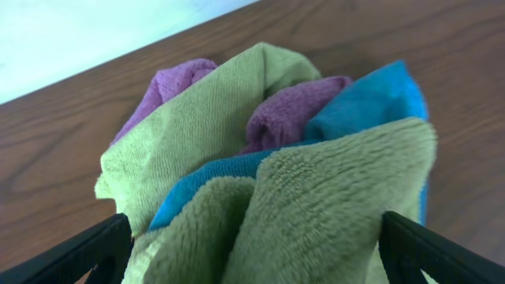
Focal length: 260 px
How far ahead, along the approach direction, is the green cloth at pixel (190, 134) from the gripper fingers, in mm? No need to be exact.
~87 millimetres
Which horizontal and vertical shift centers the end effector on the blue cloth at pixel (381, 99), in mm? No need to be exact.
right 75 millimetres, up 32 millimetres
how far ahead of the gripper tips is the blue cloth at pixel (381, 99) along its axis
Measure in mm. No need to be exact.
~72 millimetres
